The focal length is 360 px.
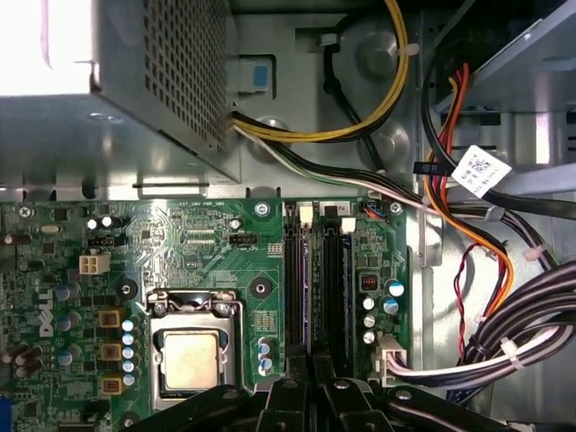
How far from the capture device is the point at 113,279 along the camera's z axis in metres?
0.197

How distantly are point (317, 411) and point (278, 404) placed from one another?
0.023m

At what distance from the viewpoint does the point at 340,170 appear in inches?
7.63

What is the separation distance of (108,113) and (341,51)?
171mm

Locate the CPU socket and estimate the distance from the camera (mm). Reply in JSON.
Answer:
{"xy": [190, 359], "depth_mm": 191}

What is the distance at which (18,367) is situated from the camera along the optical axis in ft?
0.644

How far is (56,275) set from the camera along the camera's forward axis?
0.648ft

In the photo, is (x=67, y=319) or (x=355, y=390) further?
(x=67, y=319)

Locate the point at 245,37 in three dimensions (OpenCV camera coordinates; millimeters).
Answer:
(-24, -106, 206)

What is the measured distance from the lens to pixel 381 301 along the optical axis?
0.189 metres

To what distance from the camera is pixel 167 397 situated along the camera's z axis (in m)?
0.191

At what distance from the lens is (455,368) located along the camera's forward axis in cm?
14.0

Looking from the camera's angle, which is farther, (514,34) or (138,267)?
(138,267)

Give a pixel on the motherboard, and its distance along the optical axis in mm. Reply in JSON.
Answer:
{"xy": [197, 242], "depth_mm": 196}

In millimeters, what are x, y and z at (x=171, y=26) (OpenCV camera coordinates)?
(-30, -50, 91)

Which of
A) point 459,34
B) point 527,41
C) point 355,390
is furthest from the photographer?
point 459,34

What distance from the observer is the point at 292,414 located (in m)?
0.086

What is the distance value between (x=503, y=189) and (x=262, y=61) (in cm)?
14.7

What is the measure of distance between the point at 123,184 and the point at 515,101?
212mm
